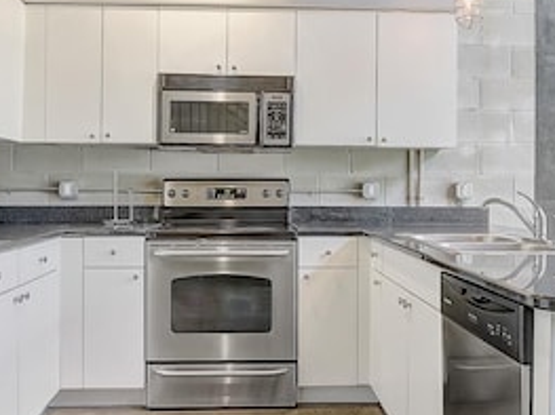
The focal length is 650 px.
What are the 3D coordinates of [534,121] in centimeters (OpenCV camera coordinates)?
(158, -54, 396)

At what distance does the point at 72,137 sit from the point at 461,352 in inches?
97.5

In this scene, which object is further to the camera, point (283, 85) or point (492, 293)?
point (283, 85)

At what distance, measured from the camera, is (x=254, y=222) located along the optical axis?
152 inches

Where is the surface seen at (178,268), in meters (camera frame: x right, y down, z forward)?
(-0.52, 0.31, 3.38)

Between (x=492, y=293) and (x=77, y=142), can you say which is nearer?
(x=492, y=293)

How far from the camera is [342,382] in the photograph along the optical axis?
11.4 feet

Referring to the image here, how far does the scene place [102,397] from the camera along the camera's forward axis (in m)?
3.47

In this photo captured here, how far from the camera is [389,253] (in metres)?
2.98

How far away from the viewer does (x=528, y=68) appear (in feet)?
12.9

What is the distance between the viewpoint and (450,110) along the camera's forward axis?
12.1ft

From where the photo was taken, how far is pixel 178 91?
11.7 ft

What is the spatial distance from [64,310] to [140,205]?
80 centimetres

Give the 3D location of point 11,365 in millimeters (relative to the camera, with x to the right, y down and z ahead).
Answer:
(-1086, 642, 2677)

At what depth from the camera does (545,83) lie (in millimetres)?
3945

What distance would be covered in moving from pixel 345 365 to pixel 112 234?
1411mm

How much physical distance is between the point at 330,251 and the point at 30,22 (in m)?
2.08

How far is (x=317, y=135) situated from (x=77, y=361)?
69.3 inches

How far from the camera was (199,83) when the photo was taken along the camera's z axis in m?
3.57

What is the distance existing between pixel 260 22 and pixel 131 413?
2218 millimetres

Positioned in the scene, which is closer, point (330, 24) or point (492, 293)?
point (492, 293)
